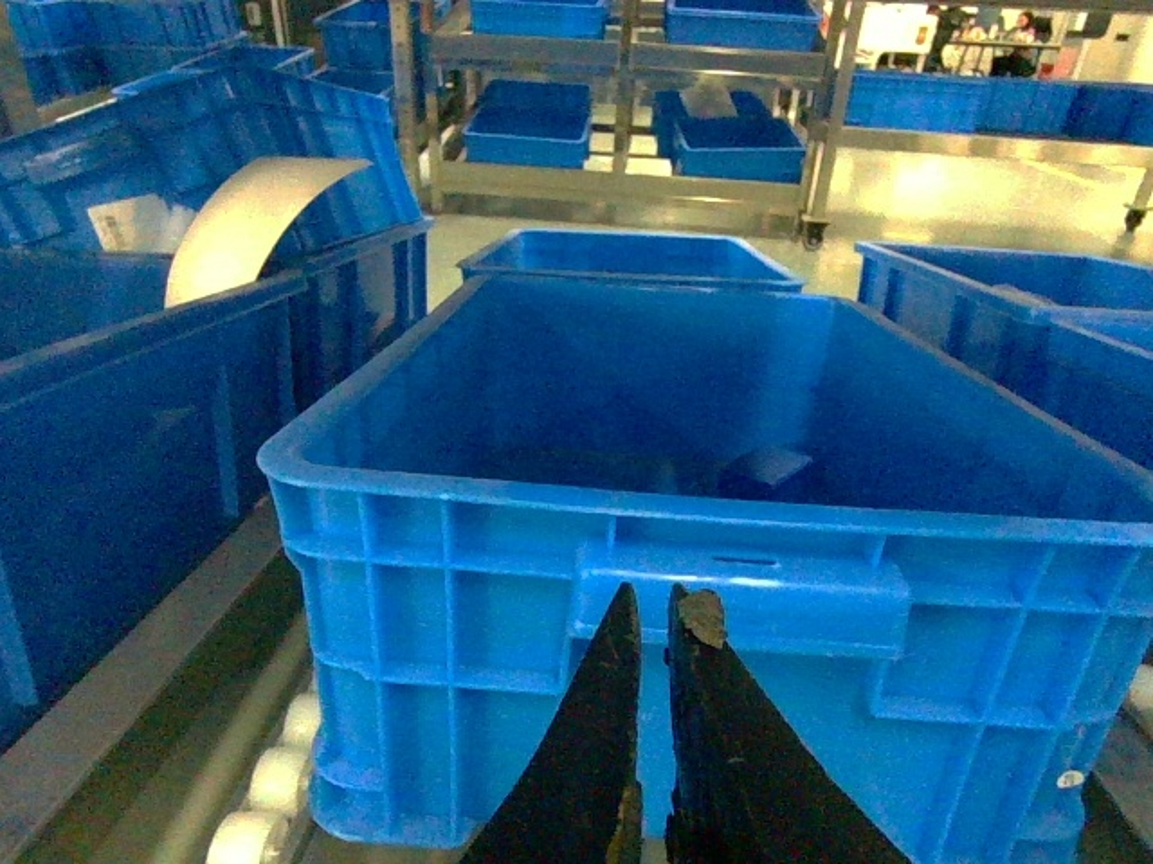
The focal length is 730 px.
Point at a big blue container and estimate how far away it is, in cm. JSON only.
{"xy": [662, 260], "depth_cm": 101.4}
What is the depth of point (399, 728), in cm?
26.4
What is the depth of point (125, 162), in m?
0.608
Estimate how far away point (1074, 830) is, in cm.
27.2
